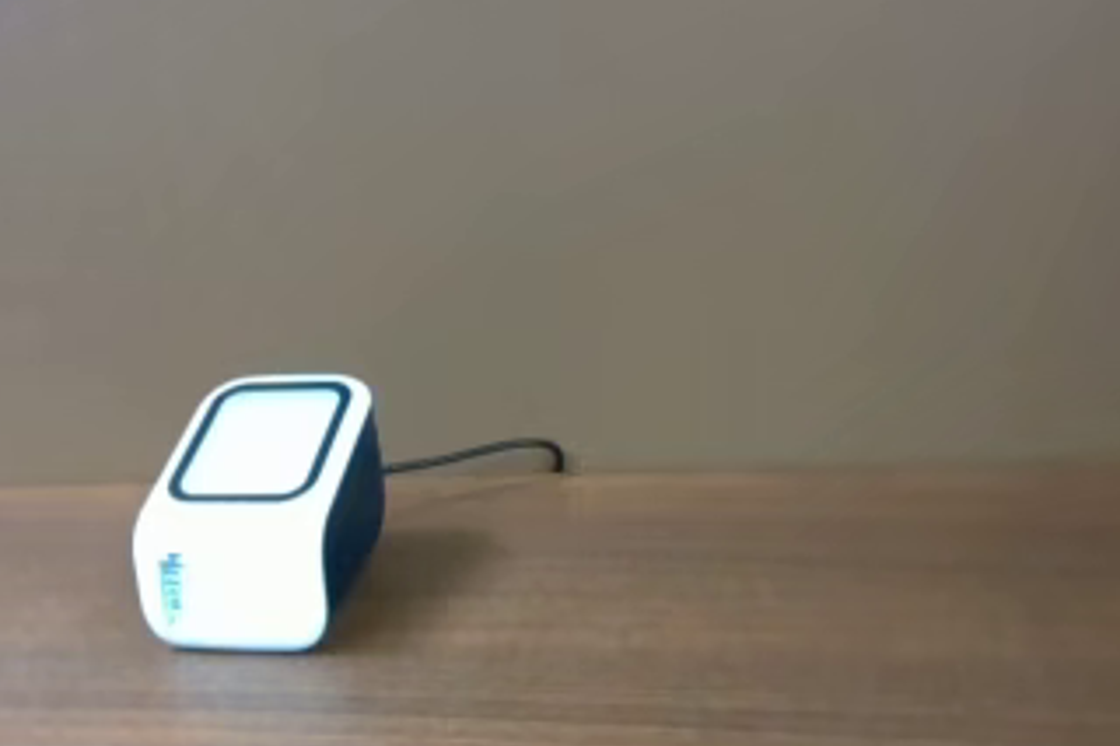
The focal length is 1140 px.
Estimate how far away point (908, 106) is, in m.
0.532
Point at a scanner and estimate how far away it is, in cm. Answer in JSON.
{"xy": [264, 513], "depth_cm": 48.7}
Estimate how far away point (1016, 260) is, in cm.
55.6
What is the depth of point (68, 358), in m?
0.664
